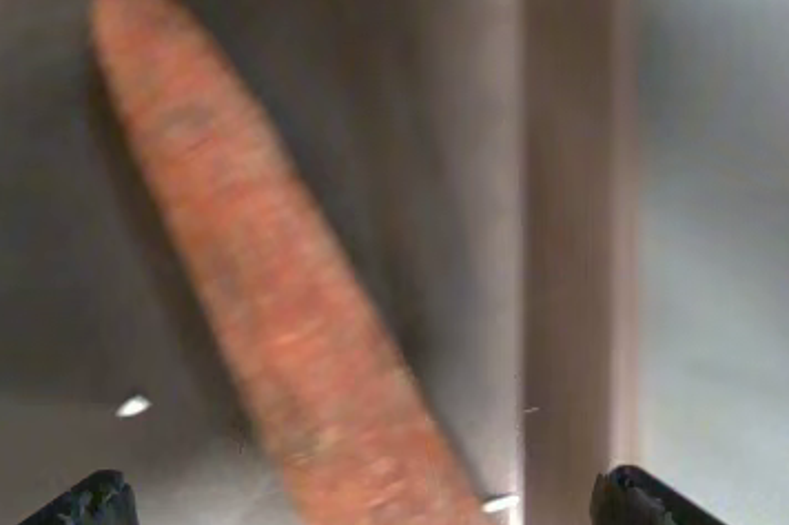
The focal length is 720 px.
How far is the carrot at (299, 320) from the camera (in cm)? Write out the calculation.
True size ~ 2.1 cm
Edges: (226, 361), (359, 287)
Size in pixels = sqrt((359 - 226)**2 + (361 - 287)**2) = 152 px
Distance = focal length * true size / size in pixels = 720 * 2.1 / 152 = 9.9 cm
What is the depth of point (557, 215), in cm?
13.4
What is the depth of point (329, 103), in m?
0.12
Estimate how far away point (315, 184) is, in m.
0.12
